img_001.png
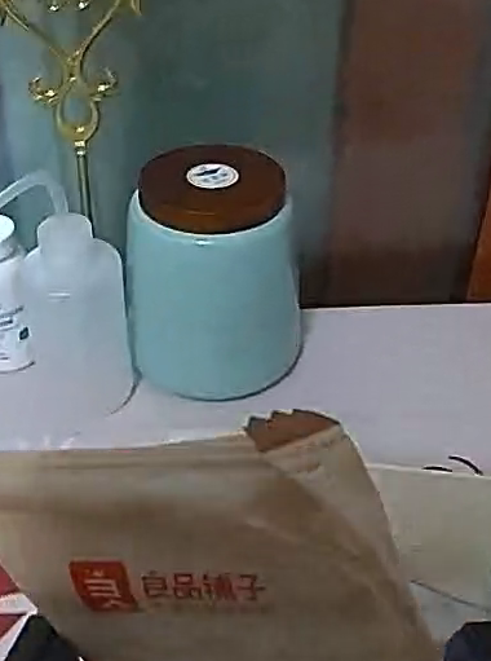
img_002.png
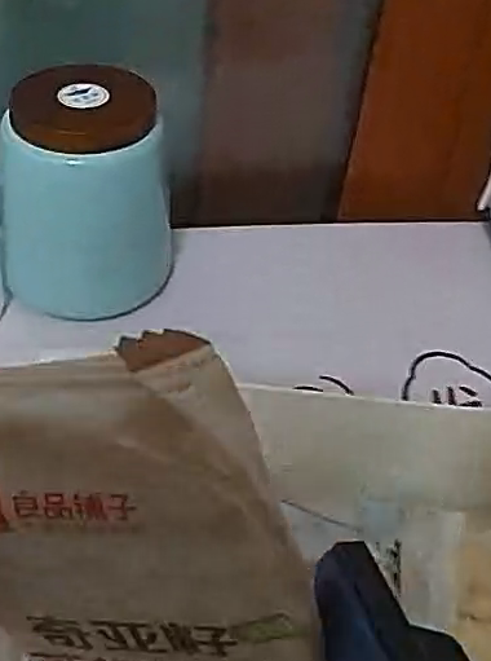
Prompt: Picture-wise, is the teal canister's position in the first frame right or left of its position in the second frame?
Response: right

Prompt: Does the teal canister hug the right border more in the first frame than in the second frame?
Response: yes

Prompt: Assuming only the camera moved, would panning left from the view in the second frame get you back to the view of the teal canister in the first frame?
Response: yes

